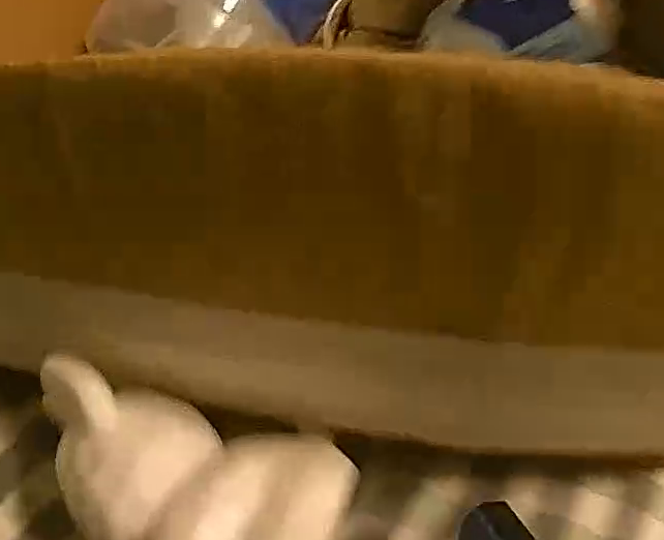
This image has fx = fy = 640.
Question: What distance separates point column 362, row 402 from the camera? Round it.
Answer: approximately 0.11 m

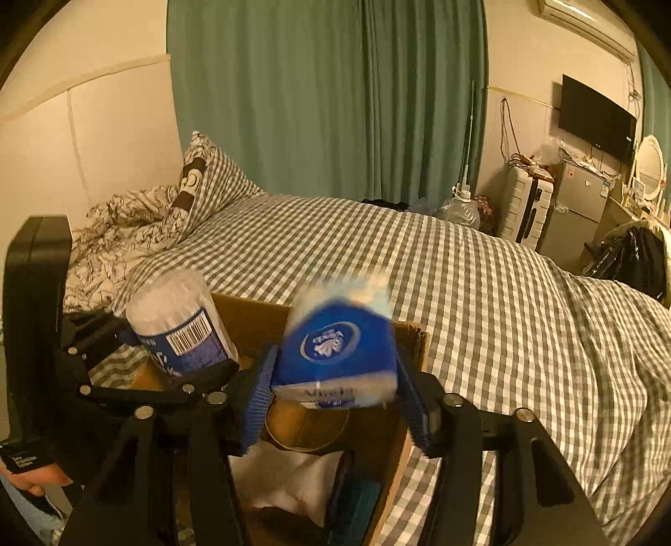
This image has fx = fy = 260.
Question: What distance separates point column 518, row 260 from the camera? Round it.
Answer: approximately 0.37 m

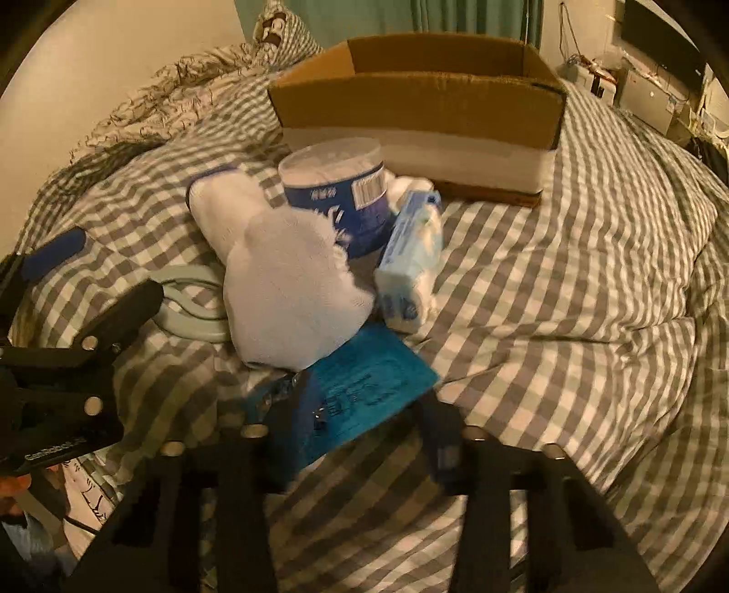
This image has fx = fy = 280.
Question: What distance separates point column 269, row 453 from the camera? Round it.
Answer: approximately 0.07 m

